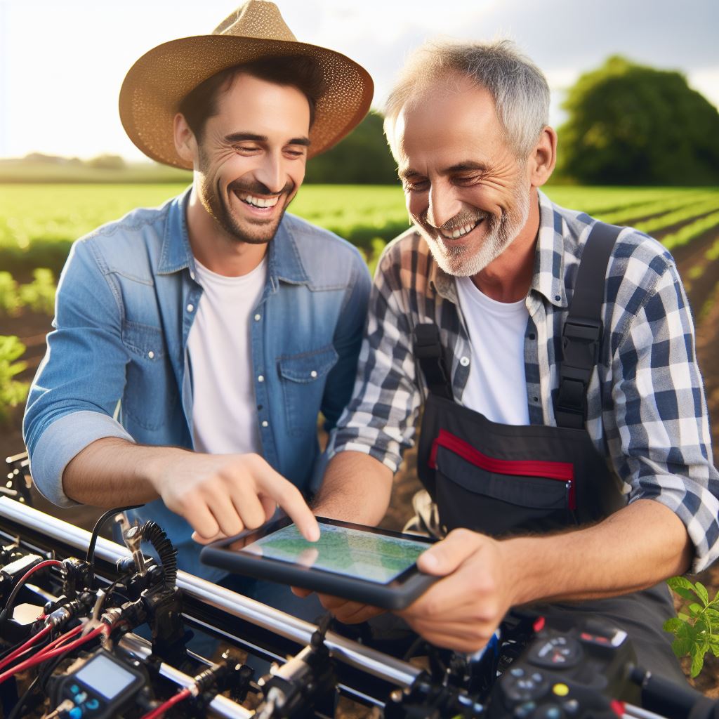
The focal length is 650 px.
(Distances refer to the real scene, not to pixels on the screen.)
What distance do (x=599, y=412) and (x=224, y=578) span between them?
52.3 inches

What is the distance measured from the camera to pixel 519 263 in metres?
1.98

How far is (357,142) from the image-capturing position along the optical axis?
31.5 m

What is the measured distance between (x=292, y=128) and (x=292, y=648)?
1.55 meters

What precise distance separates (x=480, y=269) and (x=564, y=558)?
891mm

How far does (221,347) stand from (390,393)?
2.09ft

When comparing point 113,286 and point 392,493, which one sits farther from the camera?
point 392,493

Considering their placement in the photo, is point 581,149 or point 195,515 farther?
point 581,149

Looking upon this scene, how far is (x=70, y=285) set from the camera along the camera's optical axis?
6.77 ft

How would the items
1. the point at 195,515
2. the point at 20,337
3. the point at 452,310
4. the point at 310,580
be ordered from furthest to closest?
1. the point at 20,337
2. the point at 452,310
3. the point at 195,515
4. the point at 310,580

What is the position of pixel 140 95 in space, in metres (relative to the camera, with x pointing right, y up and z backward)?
(-0.76, 0.91, -2.26)

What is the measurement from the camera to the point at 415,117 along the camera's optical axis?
1809mm

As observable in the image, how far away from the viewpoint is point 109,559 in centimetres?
137

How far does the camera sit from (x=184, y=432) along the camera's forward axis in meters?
2.32

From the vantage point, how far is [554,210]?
6.34ft

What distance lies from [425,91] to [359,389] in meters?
0.92

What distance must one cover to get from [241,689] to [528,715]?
515 millimetres

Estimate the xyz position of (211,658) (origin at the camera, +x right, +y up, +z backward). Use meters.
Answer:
(-0.45, -0.92, -2.01)

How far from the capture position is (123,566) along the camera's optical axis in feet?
4.20

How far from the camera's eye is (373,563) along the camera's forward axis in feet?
3.25

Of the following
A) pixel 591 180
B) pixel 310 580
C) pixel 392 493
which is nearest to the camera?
pixel 310 580

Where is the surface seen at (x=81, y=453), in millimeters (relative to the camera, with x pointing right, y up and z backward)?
(-691, -234, -1624)

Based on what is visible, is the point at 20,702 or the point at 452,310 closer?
the point at 20,702
